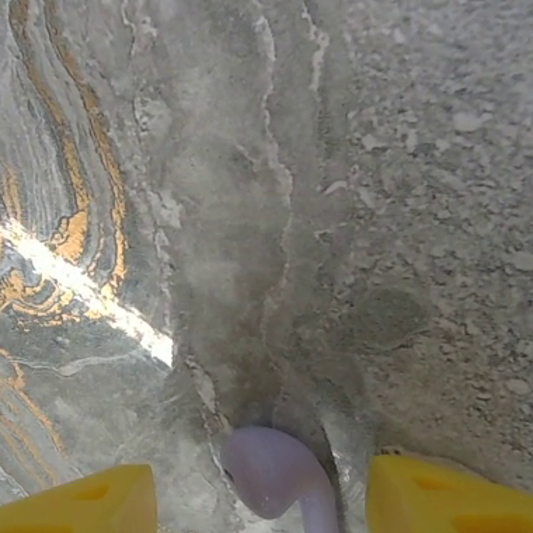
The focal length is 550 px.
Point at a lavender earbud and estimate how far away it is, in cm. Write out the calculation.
Location: (272, 469)
Endpoints: (269, 518), (320, 466)
Apparent span = √((320 − 269)² + (518 − 466)²) = 73 px
Real span ≈ 1.3 cm
Distance = focal length × real span / apparent span = 550 × 1.3 / 73 = 9.8 cm
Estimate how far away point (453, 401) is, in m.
0.090
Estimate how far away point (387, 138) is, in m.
0.082
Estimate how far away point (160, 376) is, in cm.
10.3
